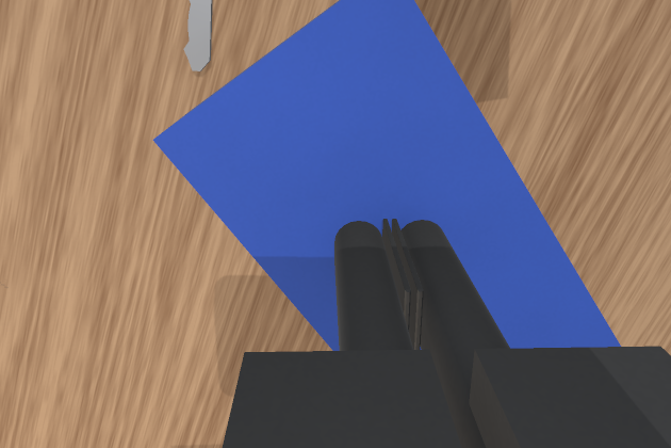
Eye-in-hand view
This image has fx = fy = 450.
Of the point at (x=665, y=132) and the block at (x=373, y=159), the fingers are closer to the block at (x=373, y=159).
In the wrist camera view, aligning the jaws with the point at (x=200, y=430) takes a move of 0.06 m to the left and 0.09 m down.
